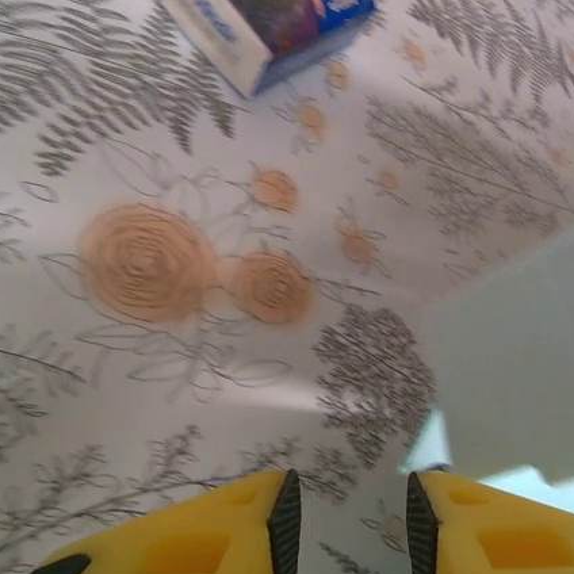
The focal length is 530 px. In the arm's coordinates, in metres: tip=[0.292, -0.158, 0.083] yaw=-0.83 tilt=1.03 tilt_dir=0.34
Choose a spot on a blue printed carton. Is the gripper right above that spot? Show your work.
Blue printed carton: at (261, 26)
Going straight down, the gripper lands at: (220, 518)
Offset right in the picture ≈ -0.013 m, ignoring height (the point only appears right of the landing spot because of the viewpoint)
Offset up in the picture ≈ 0.157 m
Picture right, in the arm's axes = (cos(yaw), sin(yaw)) = (cos(-0.83), sin(-0.83)) = (0.675, -0.738)
Picture up, in the arm's axes = (-sin(yaw), cos(yaw)) = (0.738, 0.675)
Move = offset right × picture right + offset up × picture up = -0.013 × (0.675, -0.738) + 0.157 × (0.738, 0.675) = (0.107, 0.116) m
New position = tip + move = (0.292, -0.158) + (0.107, 0.116) = (0.399, -0.042) m
Distance to move = √(0.107² + 0.116²) = 0.158 m
Lined up (within 0.02 m)? 0.158 ≥ 0.02, so no
